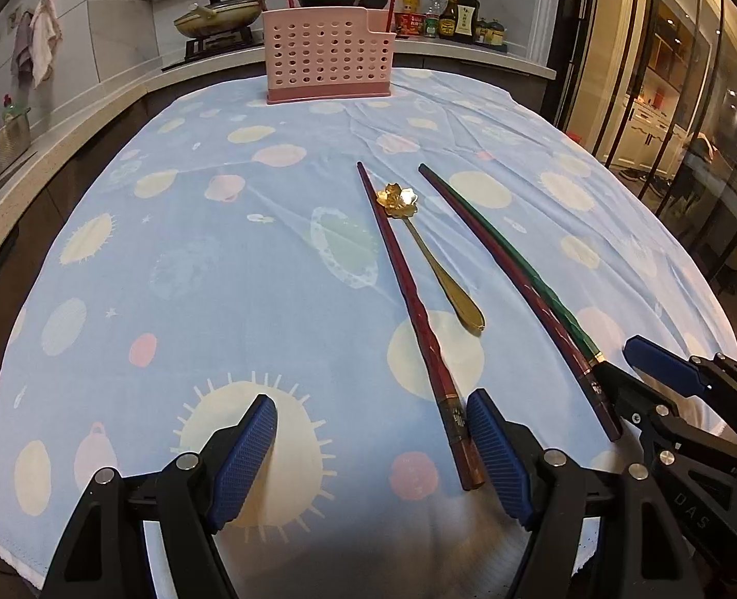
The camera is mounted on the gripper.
the pink perforated utensil holder seen at (329, 52) z-depth:
33.6 cm
the point at (540, 376) z-depth:
13.3 cm
the dark red chopstick seen at (410, 305) z-depth:
15.7 cm
the green chopstick seen at (535, 277) z-depth:
17.4 cm
the gold flower-bowl spoon seen at (435, 264) z-depth:
17.6 cm
